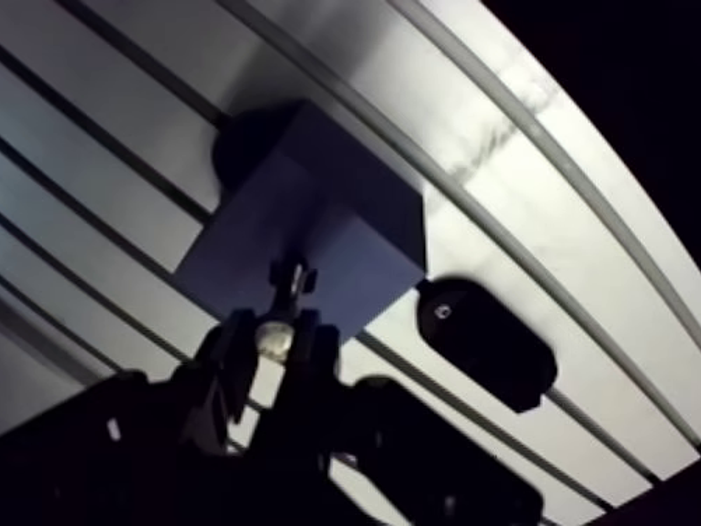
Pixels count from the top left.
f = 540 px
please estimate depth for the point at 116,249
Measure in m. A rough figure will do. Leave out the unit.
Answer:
0.30
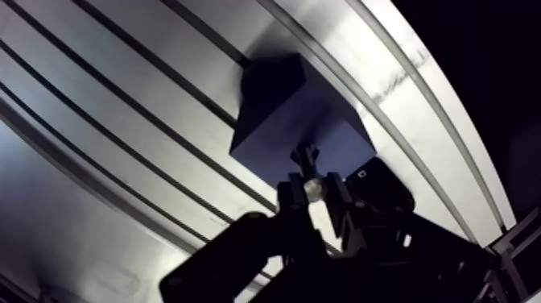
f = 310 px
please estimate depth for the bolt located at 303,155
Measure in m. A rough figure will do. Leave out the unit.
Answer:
0.20
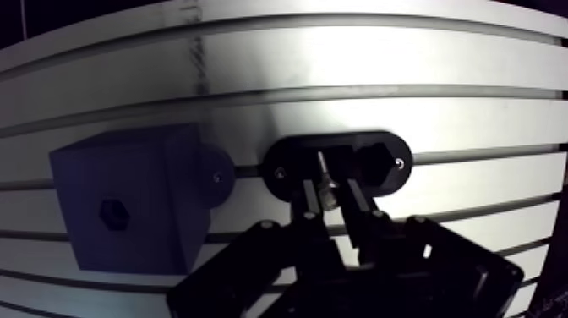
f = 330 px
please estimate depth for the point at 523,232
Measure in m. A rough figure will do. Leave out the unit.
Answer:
0.24
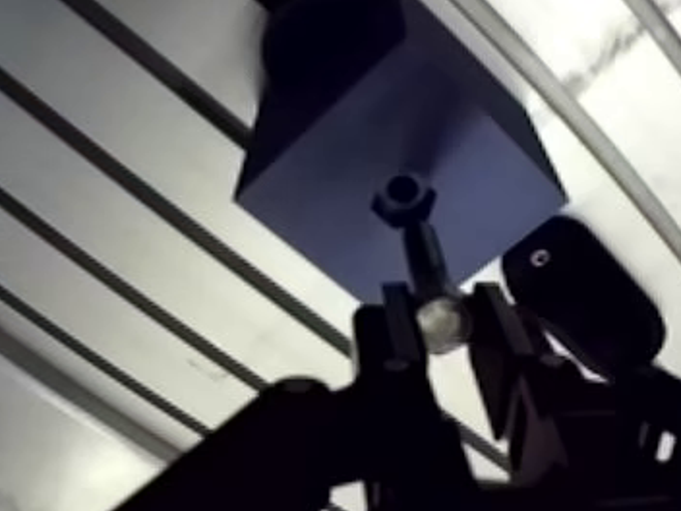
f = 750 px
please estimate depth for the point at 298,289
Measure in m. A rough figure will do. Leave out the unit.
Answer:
0.33
